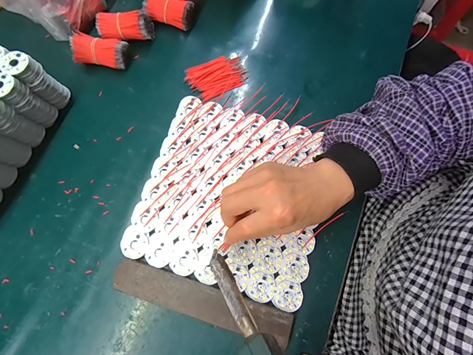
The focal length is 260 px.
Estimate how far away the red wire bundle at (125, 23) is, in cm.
38.8
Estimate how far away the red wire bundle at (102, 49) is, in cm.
37.6
